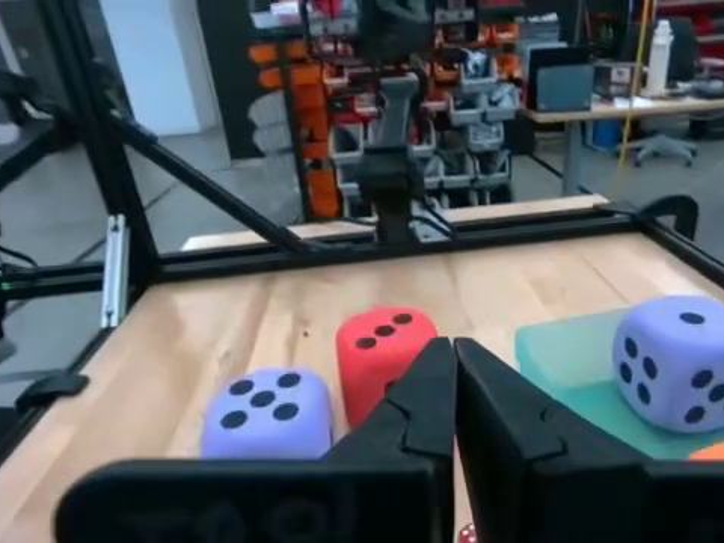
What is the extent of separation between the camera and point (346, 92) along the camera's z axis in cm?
231.0

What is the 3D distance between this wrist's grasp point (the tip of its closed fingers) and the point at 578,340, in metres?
0.34

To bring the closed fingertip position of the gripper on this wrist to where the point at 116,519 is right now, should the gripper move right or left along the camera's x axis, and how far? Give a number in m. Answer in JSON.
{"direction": "left", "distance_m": 0.038}

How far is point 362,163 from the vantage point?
65.9 cm

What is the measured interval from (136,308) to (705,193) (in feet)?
11.62

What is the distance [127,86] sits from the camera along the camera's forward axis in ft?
16.31

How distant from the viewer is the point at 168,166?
2.132 ft

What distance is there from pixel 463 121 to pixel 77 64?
1780mm

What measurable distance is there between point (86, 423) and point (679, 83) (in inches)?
109.71

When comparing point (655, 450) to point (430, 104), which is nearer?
point (655, 450)

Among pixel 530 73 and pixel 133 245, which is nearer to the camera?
pixel 133 245

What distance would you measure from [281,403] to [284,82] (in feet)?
8.13

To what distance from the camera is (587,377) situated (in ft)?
1.36

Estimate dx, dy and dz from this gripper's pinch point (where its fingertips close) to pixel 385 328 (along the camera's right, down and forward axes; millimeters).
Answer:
(0, 26, 285)

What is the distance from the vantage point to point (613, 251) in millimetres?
642

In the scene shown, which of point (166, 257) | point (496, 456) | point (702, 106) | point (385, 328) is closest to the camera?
point (496, 456)

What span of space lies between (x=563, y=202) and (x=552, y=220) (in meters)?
0.09

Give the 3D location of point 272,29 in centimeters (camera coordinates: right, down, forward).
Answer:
(-43.1, -117.8, 242.4)

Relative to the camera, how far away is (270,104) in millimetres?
2667

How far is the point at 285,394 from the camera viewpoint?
1.101 feet

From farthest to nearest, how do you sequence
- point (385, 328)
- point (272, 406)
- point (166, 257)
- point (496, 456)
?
point (166, 257) > point (385, 328) > point (272, 406) > point (496, 456)

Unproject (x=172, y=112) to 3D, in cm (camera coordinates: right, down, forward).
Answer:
(-187.5, -158.7, 504.7)

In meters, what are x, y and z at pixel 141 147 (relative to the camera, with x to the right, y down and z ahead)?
(-0.275, -0.156, 0.637)

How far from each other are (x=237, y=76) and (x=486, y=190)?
8.385ft

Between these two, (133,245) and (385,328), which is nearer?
(385,328)

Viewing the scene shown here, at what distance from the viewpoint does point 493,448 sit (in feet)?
0.23

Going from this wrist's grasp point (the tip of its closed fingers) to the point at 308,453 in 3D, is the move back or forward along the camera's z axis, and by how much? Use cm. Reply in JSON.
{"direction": "forward", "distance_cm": 19.5}
